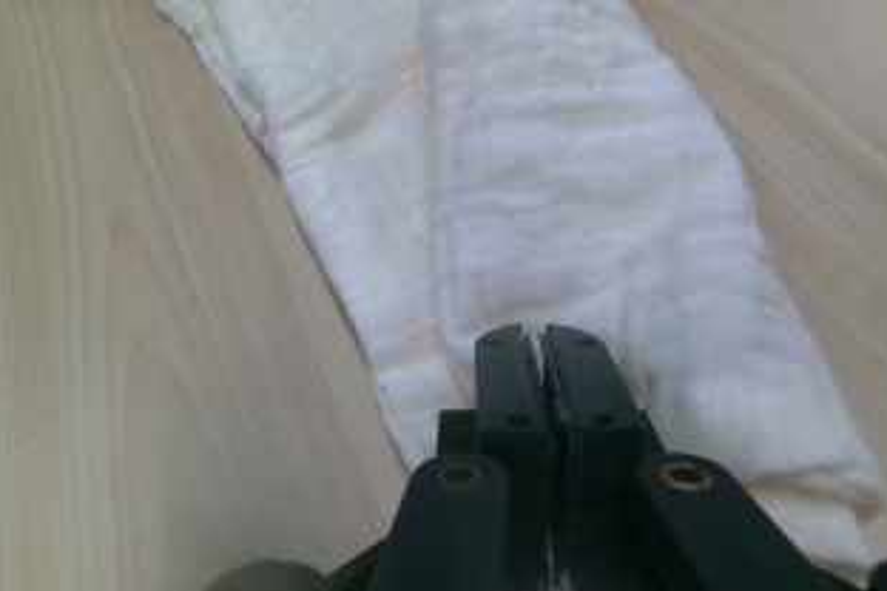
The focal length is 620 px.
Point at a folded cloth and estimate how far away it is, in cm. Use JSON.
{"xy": [561, 171], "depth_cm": 12.4}
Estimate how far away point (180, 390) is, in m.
0.135
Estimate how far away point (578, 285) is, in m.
0.108
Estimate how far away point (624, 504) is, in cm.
7.4
